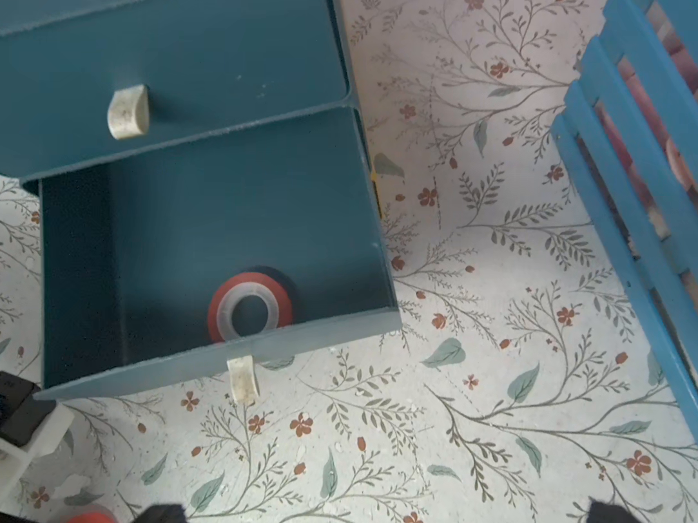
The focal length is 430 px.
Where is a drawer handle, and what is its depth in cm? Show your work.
Pixel: (129, 102)
Edge pixels: (126, 88), (129, 138)
Size in pixels = sqrt((129 - 126)^2 + (138 - 88)^2) = 50 px
True size: about 2.1 cm
Depth = focal length * true size / size in pixels = 430 * 2.1 / 50 = 18.1 cm
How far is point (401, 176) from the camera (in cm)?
37.8
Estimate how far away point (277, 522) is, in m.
0.319
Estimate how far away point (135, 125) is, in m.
0.183
